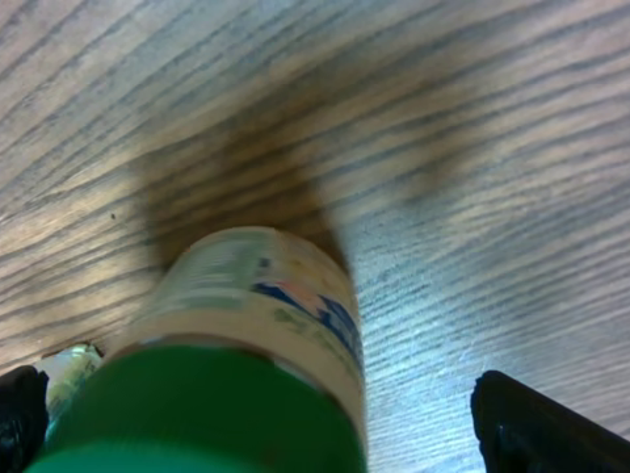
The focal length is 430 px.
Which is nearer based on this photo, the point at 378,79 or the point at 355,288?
the point at 378,79

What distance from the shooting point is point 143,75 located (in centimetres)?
11.9

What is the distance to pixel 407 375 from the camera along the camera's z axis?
0.526 ft

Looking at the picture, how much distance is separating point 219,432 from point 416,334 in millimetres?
103

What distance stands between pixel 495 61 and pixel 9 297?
0.599 ft

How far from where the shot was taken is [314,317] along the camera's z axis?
100 mm

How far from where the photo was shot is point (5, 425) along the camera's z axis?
7.5 centimetres

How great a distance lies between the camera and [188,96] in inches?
4.78

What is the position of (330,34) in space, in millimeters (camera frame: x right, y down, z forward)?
(4, -54, 115)

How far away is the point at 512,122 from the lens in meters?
0.12

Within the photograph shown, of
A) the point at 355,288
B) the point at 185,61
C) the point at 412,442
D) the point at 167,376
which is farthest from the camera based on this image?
the point at 412,442

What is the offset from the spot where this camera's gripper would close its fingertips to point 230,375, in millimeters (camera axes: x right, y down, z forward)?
(-5, -10, -21)

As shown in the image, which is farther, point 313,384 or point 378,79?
point 378,79

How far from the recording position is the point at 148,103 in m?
0.12

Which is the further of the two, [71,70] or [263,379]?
[71,70]

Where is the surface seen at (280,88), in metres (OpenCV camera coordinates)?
(-0.010, -0.042, 0.120)

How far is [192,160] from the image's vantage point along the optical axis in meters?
0.13

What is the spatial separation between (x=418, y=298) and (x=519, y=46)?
0.08 metres

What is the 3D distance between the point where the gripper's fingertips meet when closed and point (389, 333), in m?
0.07

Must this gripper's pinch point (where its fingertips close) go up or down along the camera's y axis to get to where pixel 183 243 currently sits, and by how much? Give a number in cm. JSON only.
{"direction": "up", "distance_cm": 3.2}

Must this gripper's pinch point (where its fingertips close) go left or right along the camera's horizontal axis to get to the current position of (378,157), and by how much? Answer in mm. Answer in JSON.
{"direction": "right", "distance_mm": 29}

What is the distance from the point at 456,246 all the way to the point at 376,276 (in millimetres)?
27

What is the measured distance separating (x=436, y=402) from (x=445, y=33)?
0.13 metres

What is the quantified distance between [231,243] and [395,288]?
58mm

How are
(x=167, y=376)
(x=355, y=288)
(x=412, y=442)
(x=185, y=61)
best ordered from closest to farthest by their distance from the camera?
(x=167, y=376), (x=185, y=61), (x=355, y=288), (x=412, y=442)

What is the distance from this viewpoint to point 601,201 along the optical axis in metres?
0.13

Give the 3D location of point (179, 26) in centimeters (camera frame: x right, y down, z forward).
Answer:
(-3.8, -5.8, 11.4)
